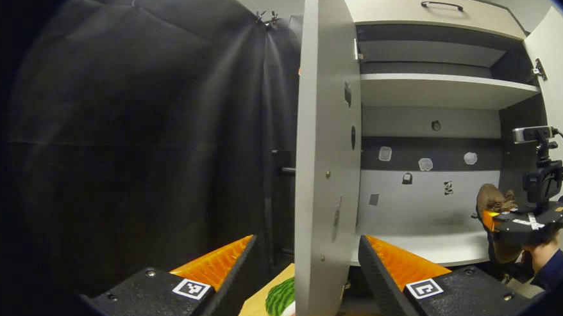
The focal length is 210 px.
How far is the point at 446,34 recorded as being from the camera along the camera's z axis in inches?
11.12

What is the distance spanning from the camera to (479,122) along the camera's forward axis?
0.407 meters

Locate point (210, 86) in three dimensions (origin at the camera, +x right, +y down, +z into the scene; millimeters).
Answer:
(-235, -253, 593)

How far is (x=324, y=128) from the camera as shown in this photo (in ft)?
0.506

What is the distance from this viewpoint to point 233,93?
0.682 m

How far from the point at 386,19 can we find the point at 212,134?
597mm

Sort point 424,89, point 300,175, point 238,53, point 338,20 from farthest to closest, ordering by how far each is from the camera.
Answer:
point 238,53 > point 424,89 > point 338,20 > point 300,175

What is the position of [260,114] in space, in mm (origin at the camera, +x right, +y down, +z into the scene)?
(-87, -199, 808)

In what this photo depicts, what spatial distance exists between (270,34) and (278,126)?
0.546 m

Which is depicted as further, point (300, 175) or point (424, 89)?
point (424, 89)

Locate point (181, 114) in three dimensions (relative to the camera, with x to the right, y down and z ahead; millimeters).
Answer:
(-283, -132, 516)

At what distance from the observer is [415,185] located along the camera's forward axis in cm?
53.1

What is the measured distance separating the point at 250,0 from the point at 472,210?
1.444 meters

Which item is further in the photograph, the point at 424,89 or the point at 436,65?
the point at 436,65

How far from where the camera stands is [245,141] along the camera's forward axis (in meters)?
0.733

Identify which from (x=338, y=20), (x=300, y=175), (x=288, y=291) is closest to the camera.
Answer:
(x=300, y=175)

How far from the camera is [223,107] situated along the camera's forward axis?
64.7 cm

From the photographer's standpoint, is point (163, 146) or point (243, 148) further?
point (243, 148)

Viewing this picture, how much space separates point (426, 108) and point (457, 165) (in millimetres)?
230

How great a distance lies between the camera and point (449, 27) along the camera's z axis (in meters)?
0.249

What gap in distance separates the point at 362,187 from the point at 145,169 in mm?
631

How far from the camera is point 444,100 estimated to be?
15.94 inches

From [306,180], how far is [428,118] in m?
0.585
